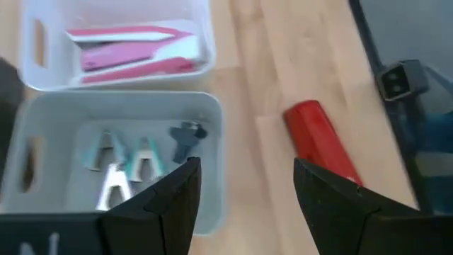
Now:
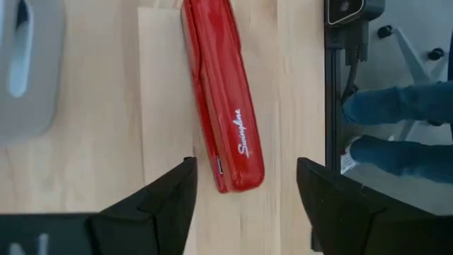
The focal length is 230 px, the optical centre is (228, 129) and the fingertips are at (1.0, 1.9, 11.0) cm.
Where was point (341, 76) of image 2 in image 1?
[408, 133]
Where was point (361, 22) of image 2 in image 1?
[414, 96]
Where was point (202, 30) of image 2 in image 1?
[311, 130]
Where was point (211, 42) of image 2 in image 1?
[318, 137]
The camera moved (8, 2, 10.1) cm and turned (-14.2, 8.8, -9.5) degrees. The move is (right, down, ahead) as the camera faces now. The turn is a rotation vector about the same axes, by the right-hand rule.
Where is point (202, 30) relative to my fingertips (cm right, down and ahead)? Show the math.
Match in image 1: (311, 130)
Lens distortion: small
With the camera's turn undone = (311, 130) rotated by (14.2, -8.8, 9.5) degrees = (278, 84)
Disparity in x = 278 - 202 = 76 px
Pixels from centre = 278 - 228 = 50 px
Depth = (focal length * move right - pixels from centre * move ahead) / disparity = (230 * 8 - 50 * 10.1) / 76 = (1840 - 505) / 76 = 1335 / 76 = 17.6 cm
Right of the camera = (x - centre x) * depth / focal length = (202 - 228) * 17.6 / 230 = -2.0 cm
Down from the camera = (y - centre y) * depth / focal length = (30 - 129) * 17.6 / 230 = -7.6 cm
From the fingertips = (right, down, depth) - fingertips = (-2.0, -7.6, 17.6) - (1.0, 1.9, 11.0) = (-3.0, -9.5, 6.6) cm
Is that point where the fingertips would close? no
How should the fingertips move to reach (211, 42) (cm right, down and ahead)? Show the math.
Match in image 1: (318, 137)
Lens distortion: small
With the camera's turn undone = (318, 137) rotated by (14.2, -8.8, 9.5) degrees = (282, 92)
Disparity in x = 282 - 211 = 71 px
Pixels from centre = 282 - 228 = 54 px
Depth = (focal length * move right - pixels from centre * move ahead) / disparity = (230 * 8 - 54 * 10.1) / 71 = (1840 - 545.4) / 71 = 1294.6 / 71 = 18.2 cm
Right of the camera = (x - centre x) * depth / focal length = (211 - 228) * 18.2 / 230 = -1.3 cm
Down from the camera = (y - centre y) * depth / focal length = (42 - 129) * 18.2 / 230 = -6.9 cm
From the fingertips = (right, down, depth) - fingertips = (-1.3, -6.9, 18.2) - (1.0, 1.9, 11.0) = (-2.3, -8.8, 7.2) cm
Is that point where the fingertips would close? no
